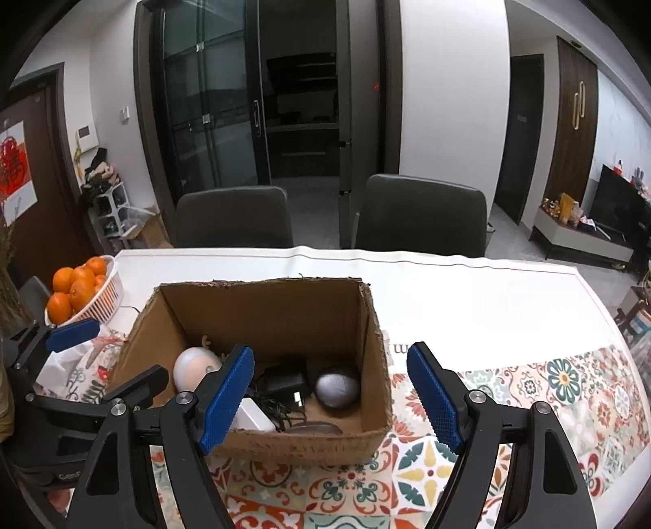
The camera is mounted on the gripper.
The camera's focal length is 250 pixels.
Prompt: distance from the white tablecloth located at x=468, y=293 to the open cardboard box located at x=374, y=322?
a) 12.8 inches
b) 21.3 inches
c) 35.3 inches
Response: a)

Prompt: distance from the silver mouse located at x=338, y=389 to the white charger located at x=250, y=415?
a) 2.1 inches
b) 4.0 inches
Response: b)

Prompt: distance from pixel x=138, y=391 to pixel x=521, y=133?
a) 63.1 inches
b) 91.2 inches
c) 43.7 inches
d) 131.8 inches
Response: d)

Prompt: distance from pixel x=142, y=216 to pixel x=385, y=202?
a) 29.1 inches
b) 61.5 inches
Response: b)

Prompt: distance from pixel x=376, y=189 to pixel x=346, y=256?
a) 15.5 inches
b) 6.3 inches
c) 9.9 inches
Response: c)

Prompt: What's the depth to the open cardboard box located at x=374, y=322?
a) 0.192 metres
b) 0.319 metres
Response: a)

